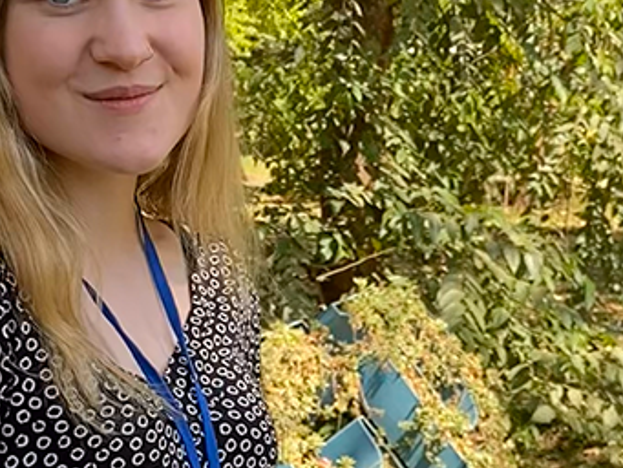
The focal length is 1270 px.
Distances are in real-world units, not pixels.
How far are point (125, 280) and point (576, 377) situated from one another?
11.1 feet

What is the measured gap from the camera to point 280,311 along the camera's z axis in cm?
387

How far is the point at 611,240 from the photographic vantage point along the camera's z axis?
468 cm

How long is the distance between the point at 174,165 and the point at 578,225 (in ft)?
12.1

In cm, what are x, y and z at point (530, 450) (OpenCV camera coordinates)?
(90, 89, 521)

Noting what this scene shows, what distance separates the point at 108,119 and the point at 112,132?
0.05ft

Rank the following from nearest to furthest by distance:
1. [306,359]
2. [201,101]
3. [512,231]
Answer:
[201,101], [306,359], [512,231]

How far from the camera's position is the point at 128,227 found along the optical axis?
145 centimetres

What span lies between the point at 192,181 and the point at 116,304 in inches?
10.2

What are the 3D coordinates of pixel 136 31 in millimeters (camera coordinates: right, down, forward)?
(-172, -197, 1237)

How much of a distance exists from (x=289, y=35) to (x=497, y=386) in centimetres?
163

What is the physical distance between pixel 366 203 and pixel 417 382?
37.7 inches

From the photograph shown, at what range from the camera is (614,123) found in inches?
170

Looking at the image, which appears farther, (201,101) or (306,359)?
(306,359)

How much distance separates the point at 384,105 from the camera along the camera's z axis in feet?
14.0

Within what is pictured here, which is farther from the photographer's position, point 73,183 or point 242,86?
point 242,86

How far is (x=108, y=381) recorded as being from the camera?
4.05ft

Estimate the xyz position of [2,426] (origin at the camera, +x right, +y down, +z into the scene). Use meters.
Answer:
(-0.28, 0.18, 1.16)

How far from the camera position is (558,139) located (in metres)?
4.57

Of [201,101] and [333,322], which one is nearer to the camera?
[201,101]

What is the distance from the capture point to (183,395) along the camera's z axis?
4.45 ft

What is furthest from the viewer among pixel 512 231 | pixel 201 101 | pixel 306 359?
pixel 512 231

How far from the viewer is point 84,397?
1192mm
